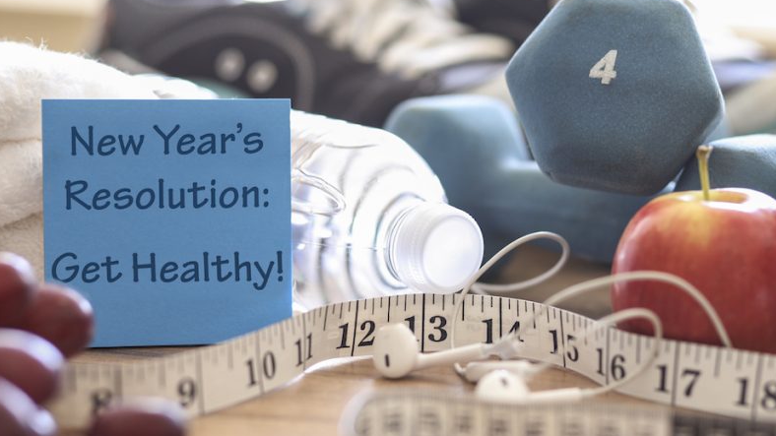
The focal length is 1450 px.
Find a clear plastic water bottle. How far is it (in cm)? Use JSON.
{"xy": [370, 217], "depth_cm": 50.3}
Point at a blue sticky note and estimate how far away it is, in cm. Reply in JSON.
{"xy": [169, 215], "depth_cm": 46.1}
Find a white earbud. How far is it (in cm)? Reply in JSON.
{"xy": [408, 353], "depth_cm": 43.7}
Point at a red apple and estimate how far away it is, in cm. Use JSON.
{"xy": [718, 267], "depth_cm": 42.5}
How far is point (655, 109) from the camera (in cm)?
47.4
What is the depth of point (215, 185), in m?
0.46
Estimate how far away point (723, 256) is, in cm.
42.5
